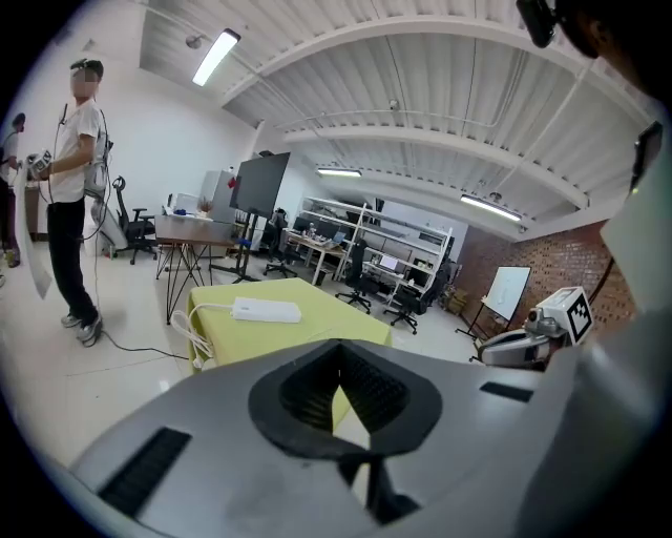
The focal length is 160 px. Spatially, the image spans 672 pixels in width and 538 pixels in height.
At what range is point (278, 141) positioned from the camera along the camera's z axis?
285.8 centimetres

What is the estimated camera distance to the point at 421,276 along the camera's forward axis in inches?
149.05

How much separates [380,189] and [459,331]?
3975 mm

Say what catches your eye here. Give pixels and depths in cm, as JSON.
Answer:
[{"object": "strip", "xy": [266, 310], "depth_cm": 47.0}]

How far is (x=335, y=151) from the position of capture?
308.1 cm

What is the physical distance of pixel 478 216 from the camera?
2.805 meters

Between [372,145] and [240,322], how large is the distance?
339.5 cm

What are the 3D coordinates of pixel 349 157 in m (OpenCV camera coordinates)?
(0.281, -2.585, 3.293)

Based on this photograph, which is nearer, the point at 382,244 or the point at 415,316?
the point at 415,316

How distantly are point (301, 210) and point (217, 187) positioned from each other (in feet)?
8.461

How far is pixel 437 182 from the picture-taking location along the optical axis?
2.873 meters

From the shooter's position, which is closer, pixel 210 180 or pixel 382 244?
pixel 210 180

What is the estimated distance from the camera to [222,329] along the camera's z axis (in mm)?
352

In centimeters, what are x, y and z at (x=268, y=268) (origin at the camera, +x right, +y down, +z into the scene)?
(-131.9, 3.4, 289.1)

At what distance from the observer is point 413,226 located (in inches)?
130.84

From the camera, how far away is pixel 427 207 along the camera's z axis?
337.0 cm

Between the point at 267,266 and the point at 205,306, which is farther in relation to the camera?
the point at 267,266

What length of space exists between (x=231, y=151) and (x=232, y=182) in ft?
2.721
